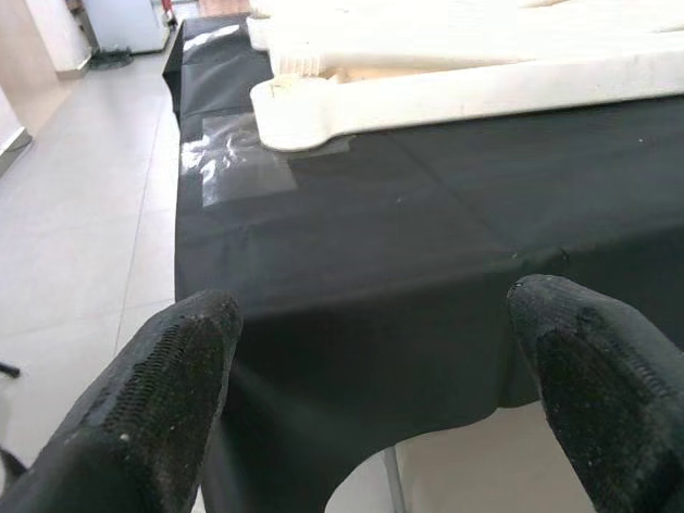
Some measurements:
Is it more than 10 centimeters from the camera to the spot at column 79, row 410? no
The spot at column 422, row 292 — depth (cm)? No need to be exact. The camera is 23 centimeters from the spot at column 422, row 292.
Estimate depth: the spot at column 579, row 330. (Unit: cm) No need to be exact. Maybe 7 centimeters.
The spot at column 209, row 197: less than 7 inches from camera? no
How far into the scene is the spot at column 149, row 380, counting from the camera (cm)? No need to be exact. I'd estimate 7 centimeters.
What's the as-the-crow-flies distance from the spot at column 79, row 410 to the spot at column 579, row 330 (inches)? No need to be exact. Estimated: 3 inches.
